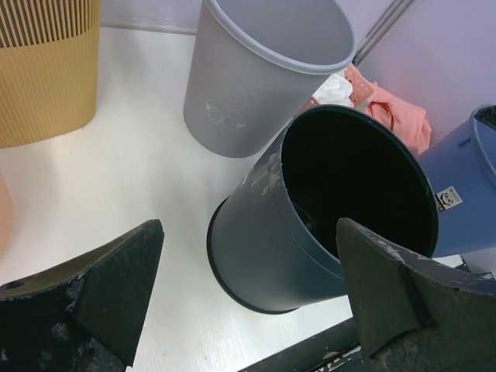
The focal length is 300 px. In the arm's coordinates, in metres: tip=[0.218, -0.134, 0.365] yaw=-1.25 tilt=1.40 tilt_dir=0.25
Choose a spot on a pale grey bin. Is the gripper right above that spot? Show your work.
Pale grey bin: at (266, 53)
Going straight down, the gripper lands at: (161, 310)
Offset right in the picture ≈ 0.057 m
Offset up in the picture ≈ 0.263 m
Picture right, in the arm's axes = (cos(yaw), sin(yaw)) = (cos(-1.25), sin(-1.25)) = (0.315, -0.949)
Picture up, in the arm's axes = (-sin(yaw), cos(yaw)) = (0.949, 0.315)
Move = offset right × picture right + offset up × picture up = 0.057 × (0.315, -0.949) + 0.263 × (0.949, 0.315) = (0.268, 0.029) m
New position = tip + move = (0.218, -0.134) + (0.268, 0.029) = (0.486, -0.105) m
Distance to move = √(0.268² + 0.029²) = 0.270 m
Lined up (within 0.02 m)? 0.270 ≥ 0.02, so no
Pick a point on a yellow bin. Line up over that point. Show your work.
Yellow bin: at (49, 36)
Going straight down, the gripper lands at: (161, 310)
Offset right in the picture ≈ -0.179 m
Offset up in the picture ≈ 0.248 m
Picture right, in the arm's axes = (cos(yaw), sin(yaw)) = (cos(-1.25), sin(-1.25)) = (0.315, -0.949)
Picture up, in the arm's axes = (-sin(yaw), cos(yaw)) = (0.949, 0.315)
Move = offset right × picture right + offset up × picture up = -0.179 × (0.315, -0.949) + 0.248 × (0.949, 0.315) = (0.179, 0.248) m
New position = tip + move = (0.218, -0.134) + (0.179, 0.248) = (0.397, 0.114) m
Distance to move = √(0.179² + 0.248²) = 0.306 m
Lined up to begin with (within 0.02 m)? 0.306 ≥ 0.02, so no
